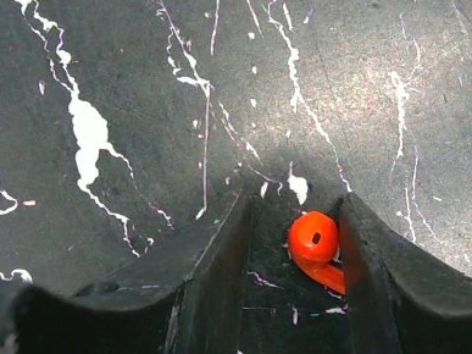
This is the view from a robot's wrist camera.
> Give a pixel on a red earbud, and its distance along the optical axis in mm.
(311, 238), 135 millimeters
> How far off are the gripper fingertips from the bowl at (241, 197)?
I can't tell, because I don't see any bowl.
